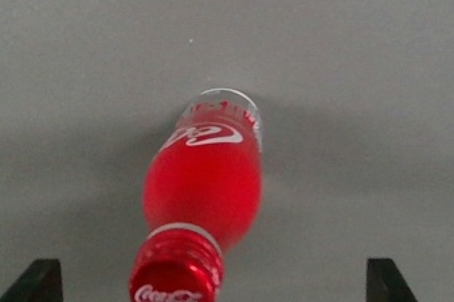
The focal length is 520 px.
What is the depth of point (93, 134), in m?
0.320
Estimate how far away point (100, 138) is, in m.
0.321
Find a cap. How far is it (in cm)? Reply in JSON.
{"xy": [176, 277], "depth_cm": 15.0}
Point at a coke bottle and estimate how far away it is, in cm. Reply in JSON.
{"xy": [203, 180], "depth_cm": 20.0}
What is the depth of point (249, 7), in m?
0.305
